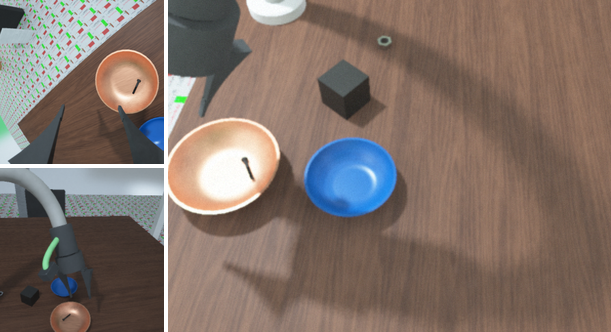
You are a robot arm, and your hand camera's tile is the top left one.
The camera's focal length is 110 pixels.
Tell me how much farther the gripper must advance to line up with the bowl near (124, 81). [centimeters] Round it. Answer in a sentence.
To be level with the bowl near (124, 81), the gripper must still advance 11 cm.
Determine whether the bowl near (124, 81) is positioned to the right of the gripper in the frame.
yes
